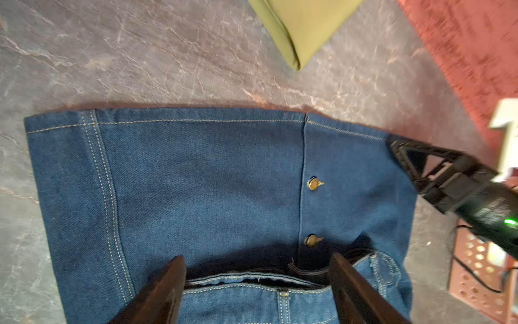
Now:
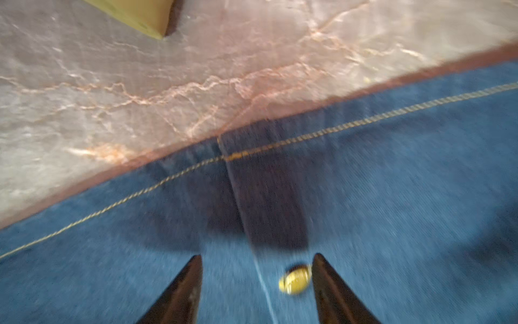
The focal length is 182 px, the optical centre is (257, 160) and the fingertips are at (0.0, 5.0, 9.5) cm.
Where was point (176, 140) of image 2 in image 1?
[285, 107]
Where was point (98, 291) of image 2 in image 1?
[231, 157]
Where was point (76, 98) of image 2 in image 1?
[255, 72]
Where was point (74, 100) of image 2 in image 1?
[254, 72]
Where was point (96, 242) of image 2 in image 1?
[241, 133]
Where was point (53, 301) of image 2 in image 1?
[205, 154]
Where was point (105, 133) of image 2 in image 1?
[260, 91]
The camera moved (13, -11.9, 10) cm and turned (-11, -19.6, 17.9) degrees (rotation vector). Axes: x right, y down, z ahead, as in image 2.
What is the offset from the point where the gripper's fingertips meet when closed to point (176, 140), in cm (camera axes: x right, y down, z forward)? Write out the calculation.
In image 1: (285, 107)
Lens distortion: small
Corrected for the turn = (285, 107) rotated by (11, 19.6, -17.9) degrees = (331, 40)
Parallax in x = 331 - 176 = 155 px
Pixels from centre = 331 - 257 = 74 px
Depth = (focal length * move right - pixels from centre * move ahead) / parallax = (182 * 13 - 74 * 10) / 155 = (2366 - 740) / 155 = 1626 / 155 = 10.5 cm
Right of the camera = (x - centre x) * depth / focal length = (176 - 257) * 10.5 / 182 = -4.7 cm
Down from the camera = (y - centre y) * depth / focal length = (140 - 160) * 10.5 / 182 = -1.2 cm
Offset = (right, down, depth) - fingertips = (-4.7, -1.2, 10.5) - (0.0, 5.0, 9.5) = (-4.7, -6.2, 1.0) cm
Between the fingers? no
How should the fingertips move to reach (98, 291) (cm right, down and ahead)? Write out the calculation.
In image 1: (231, 157)
Lens distortion: small
Corrected for the turn = (231, 157) rotated by (11, 19.6, -17.9) degrees = (288, 120)
Parallax in x = 288 - 98 = 190 px
Pixels from centre = 288 - 257 = 31 px
Depth = (focal length * move right - pixels from centre * move ahead) / parallax = (182 * 13 - 31 * 10) / 190 = (2366 - 310) / 190 = 2056 / 190 = 10.8 cm
Right of the camera ≈ -9.5 cm
Down from the camera ≈ 7.3 cm
Offset = (right, down, depth) - fingertips = (-9.5, 7.3, 10.8) - (0.0, 5.0, 9.5) = (-9.5, 2.3, 1.3) cm
Between the fingers? no
